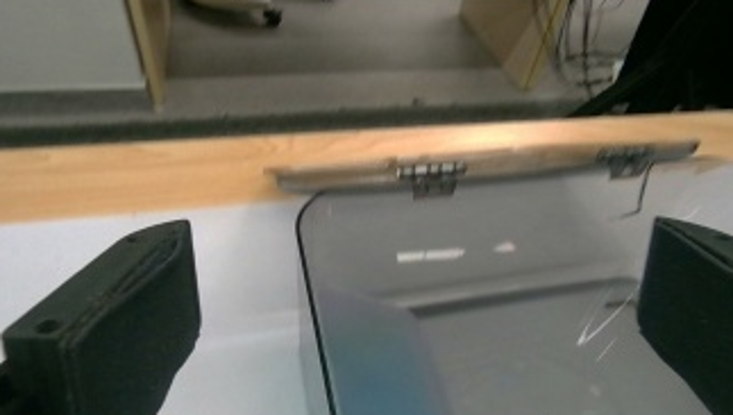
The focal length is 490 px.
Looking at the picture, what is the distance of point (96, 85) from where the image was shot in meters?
1.31

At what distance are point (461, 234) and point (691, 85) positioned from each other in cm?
138.5

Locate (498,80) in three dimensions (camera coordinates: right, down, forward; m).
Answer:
(0.455, -0.439, 1.704)

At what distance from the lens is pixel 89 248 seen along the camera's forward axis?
0.942ft

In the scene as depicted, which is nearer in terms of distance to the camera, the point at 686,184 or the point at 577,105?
the point at 686,184

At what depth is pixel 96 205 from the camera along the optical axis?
1.100 feet

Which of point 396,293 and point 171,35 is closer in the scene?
point 396,293

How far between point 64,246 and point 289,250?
0.428 feet

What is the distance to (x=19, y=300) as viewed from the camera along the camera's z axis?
10.19 inches

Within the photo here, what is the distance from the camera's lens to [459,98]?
1.60 meters

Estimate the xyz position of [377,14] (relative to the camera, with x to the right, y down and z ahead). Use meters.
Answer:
(0.045, -0.769, 1.967)

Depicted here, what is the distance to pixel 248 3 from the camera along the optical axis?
1.70 meters

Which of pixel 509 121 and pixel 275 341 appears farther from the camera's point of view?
pixel 509 121

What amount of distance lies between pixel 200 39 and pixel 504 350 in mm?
1690

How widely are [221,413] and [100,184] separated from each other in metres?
0.20

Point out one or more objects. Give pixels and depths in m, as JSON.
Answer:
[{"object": "hinged lid", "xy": [475, 166], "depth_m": 0.222}]

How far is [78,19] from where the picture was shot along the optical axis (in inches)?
45.91

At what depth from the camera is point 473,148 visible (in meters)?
0.42
